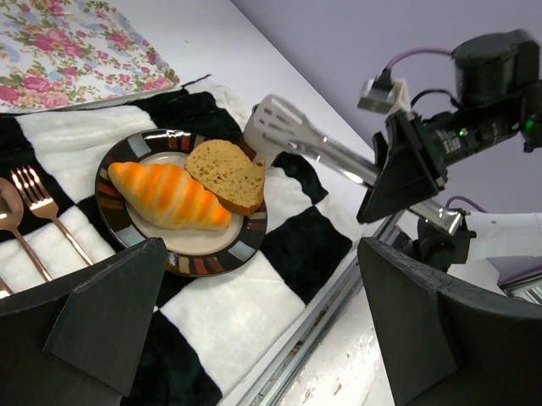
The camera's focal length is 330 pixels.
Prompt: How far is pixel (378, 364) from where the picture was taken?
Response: around 46.4cm

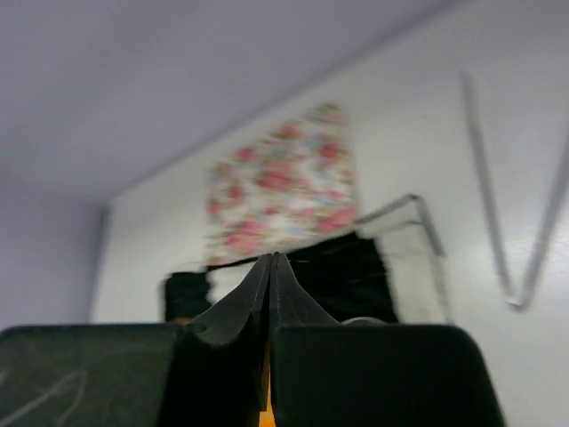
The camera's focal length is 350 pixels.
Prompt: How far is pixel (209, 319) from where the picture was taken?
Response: around 8.0cm

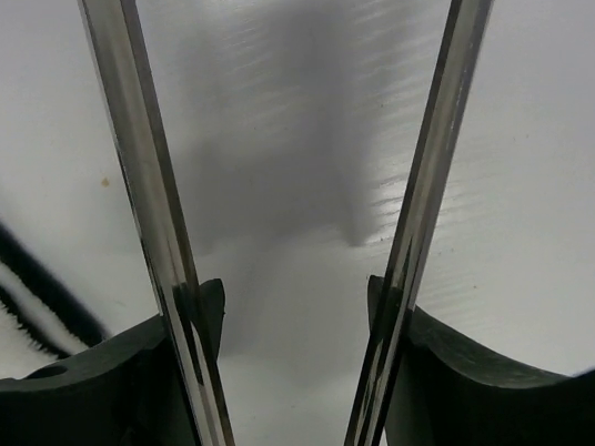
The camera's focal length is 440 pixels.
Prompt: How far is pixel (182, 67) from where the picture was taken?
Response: around 13.6cm

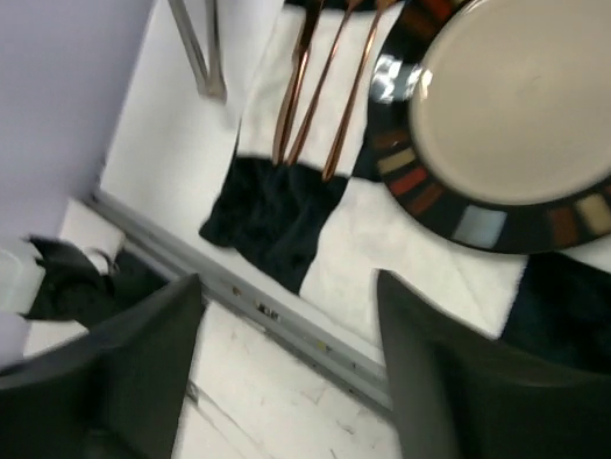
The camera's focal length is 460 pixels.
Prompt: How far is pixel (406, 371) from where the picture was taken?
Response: around 11.2cm

